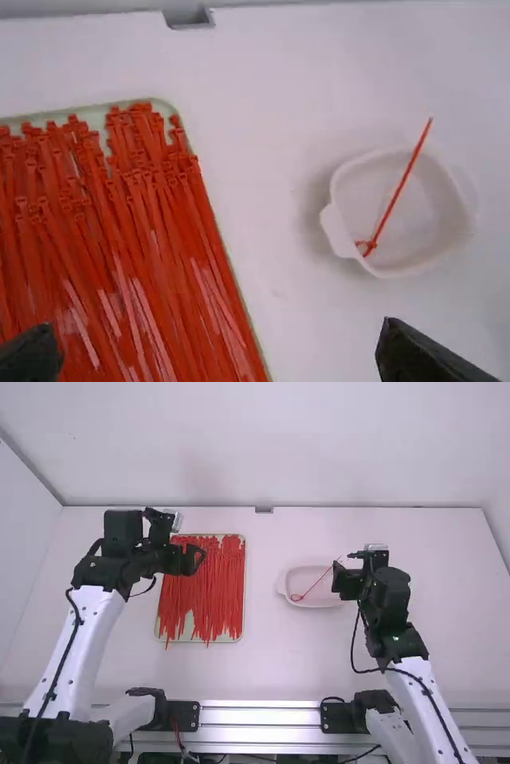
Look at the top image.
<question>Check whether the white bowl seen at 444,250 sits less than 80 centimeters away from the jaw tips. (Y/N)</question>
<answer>Y.</answer>
